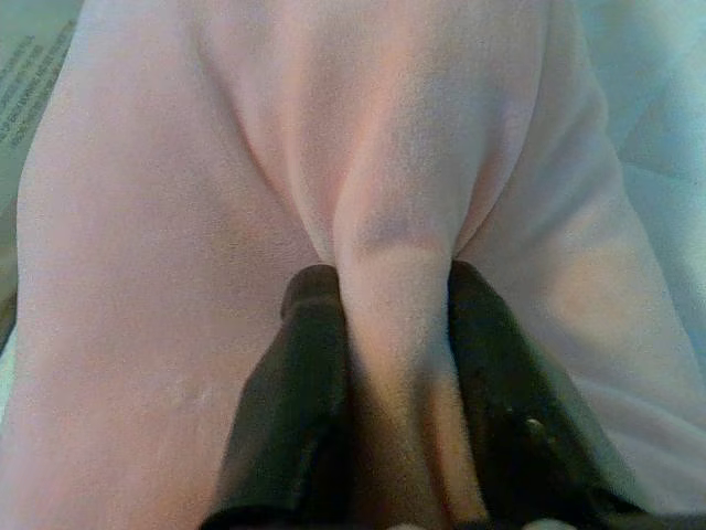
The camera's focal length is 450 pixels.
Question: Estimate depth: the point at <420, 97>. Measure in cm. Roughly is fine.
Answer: Around 8 cm.

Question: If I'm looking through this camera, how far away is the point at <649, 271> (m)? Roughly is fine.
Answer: Roughly 0.11 m from the viewpoint.

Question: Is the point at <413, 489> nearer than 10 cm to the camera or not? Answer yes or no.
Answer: Yes

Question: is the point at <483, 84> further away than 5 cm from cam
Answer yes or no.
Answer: Yes

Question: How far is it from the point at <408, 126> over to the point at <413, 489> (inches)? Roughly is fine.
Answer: Just about 2 in.

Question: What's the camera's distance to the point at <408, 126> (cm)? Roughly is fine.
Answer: Roughly 8 cm from the viewpoint.

